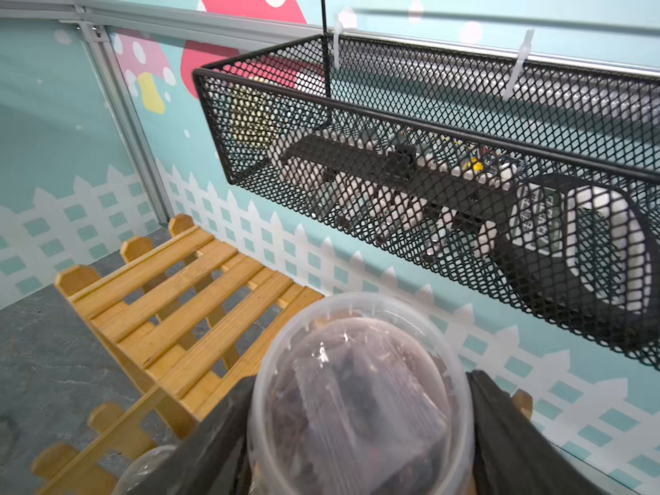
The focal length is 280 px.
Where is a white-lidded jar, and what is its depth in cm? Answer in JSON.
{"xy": [365, 368], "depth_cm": 9.2}
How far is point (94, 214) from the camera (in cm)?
61.1
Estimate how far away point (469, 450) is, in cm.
8.0
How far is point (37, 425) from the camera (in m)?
0.369
